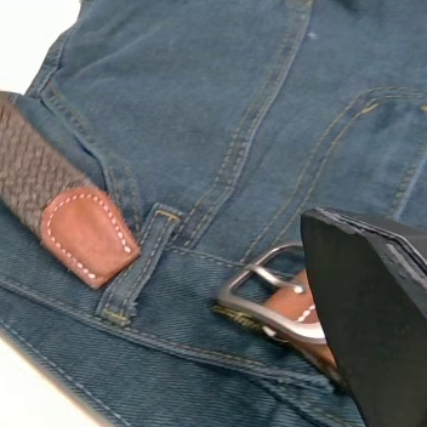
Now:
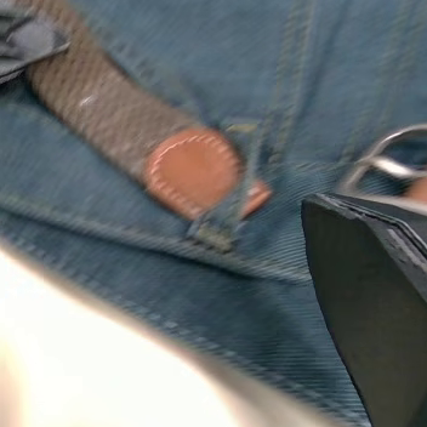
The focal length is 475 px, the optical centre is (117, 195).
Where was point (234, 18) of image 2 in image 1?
[192, 134]
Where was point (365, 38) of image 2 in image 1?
[290, 164]
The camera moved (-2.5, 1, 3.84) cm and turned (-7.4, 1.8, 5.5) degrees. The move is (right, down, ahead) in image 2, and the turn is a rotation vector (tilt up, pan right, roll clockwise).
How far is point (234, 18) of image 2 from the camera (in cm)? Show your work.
Match in image 1: (192, 134)
Lens distortion: small
Corrected for the turn = (192, 134) rotated by (7.4, -1.8, -5.5) degrees = (169, 64)
Shift in x = 169 - 234 = -65 px
Pixels from centre = 169 - 117 = 52 px
Depth = (focal length · move right - pixels from centre · move ahead) / shift = (475 · (-2.5) - 52 · 3.84) / (-65) = (-1187.5 - 199.68) / (-65) = -1387.18 / (-65) = 21.3 cm
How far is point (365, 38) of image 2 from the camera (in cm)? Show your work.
Match in image 1: (290, 164)
Lens distortion: too large to triangulate
Depth by eye ≈ 17.9 cm
